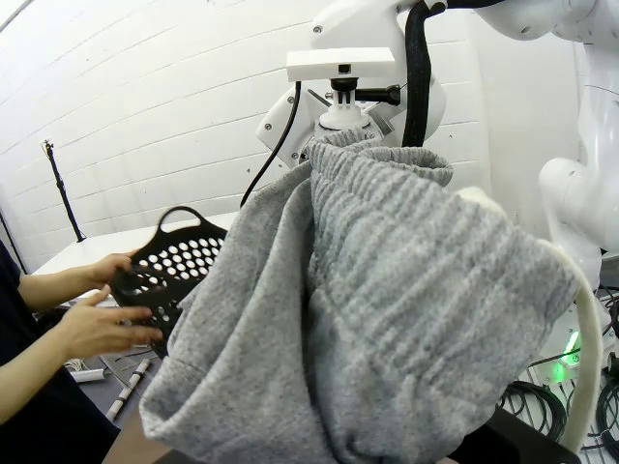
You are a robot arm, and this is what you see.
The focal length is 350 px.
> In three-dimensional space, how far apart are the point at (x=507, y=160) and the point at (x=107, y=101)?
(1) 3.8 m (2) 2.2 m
2
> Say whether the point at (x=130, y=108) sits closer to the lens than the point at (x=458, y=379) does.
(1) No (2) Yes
1
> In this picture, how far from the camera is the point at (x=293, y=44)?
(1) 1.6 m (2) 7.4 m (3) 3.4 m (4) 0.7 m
1
